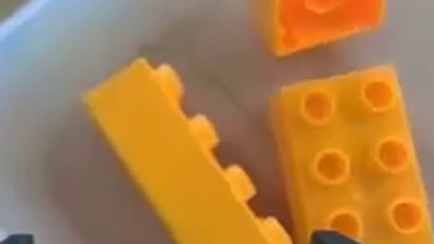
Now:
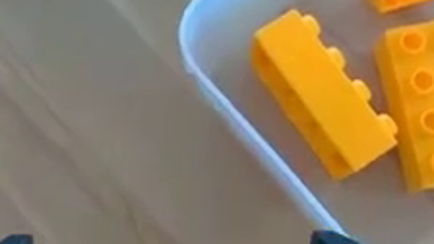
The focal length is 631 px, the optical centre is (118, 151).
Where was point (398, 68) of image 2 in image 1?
[296, 146]
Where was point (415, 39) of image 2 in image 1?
[321, 102]
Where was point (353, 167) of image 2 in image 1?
out of view
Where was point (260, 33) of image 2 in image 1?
[91, 96]
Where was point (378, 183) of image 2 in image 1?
out of view
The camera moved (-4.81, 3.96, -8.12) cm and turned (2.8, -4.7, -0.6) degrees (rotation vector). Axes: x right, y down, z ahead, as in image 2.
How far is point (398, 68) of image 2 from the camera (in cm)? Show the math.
Match in image 1: (296, 146)
Lens distortion: small
Without the rotation = (296, 146) rotated by (-2.8, 4.7, 0.6) degrees = (353, 179)
Parallax in y = 179 - 68 = 111 px
Pixels from centre = 179 - 151 = 28 px
Depth = (focal length * move down - pixels from centre * move ahead) / parallax = (631 * 3.96 - 28 * (-8.12)) / 111 = (2498.76 - (-227.36)) / 111 = 2726.12 / 111 = 24.6 cm
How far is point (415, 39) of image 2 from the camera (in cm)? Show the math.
Match in image 1: (321, 102)
Lens distortion: small
Without the rotation = (321, 102) rotated by (-2.8, 4.7, 0.6) degrees = (380, 134)
Parallax in y = 134 - 39 = 95 px
Pixels from centre = 134 - 151 = -17 px
Depth = (focal length * move down - pixels from centre * move ahead) / parallax = (631 * 3.96 - (-17) * (-8.12)) / 95 = (2498.76 - 138.04) / 95 = 2360.72 / 95 = 24.8 cm
